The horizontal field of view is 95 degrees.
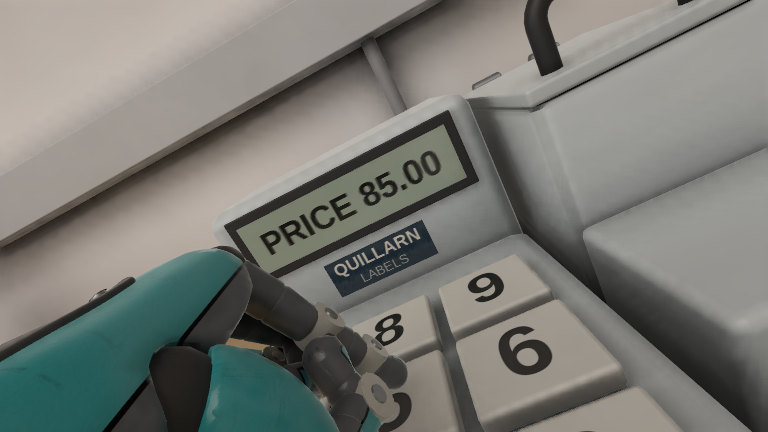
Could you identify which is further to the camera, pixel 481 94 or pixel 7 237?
pixel 7 237

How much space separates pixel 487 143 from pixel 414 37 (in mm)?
209

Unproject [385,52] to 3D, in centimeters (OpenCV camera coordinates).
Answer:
(0.2, -18.6, 40.3)

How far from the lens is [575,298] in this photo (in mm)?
143

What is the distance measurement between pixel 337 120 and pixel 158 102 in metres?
0.189

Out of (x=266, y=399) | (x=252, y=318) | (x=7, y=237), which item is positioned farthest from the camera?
(x=7, y=237)

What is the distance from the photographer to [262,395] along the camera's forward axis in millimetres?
52

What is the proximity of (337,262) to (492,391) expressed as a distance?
0.442ft

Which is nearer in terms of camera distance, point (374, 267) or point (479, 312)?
point (479, 312)

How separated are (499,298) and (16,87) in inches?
22.55

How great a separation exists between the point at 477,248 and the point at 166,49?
0.409m

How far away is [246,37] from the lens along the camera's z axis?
14.03 inches

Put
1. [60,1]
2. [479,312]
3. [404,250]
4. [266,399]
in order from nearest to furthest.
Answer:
[266,399], [479,312], [404,250], [60,1]

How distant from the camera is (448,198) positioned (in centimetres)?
21.6

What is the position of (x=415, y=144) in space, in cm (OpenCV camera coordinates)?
(1.8, -4.1, 20.4)

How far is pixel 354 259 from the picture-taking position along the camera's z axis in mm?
227

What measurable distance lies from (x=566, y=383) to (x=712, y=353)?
48mm

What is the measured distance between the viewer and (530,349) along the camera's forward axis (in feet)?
0.390

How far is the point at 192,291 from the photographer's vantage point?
63 mm

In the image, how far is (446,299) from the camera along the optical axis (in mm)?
169

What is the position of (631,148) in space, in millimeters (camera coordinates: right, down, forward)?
(110, -30, 158)

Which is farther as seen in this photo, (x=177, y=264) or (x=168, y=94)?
(x=168, y=94)

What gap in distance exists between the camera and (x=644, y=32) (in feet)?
0.475
